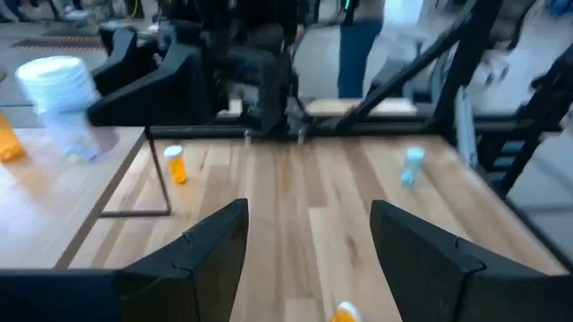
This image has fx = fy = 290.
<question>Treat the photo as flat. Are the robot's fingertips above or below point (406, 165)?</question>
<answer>below</answer>
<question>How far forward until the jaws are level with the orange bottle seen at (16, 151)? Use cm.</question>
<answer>18.2</answer>
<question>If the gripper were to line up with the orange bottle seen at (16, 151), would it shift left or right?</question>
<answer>left</answer>
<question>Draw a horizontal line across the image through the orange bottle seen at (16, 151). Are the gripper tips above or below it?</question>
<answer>below</answer>
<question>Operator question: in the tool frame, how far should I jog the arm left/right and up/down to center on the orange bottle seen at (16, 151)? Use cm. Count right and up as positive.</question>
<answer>-28.9, -3.3</answer>
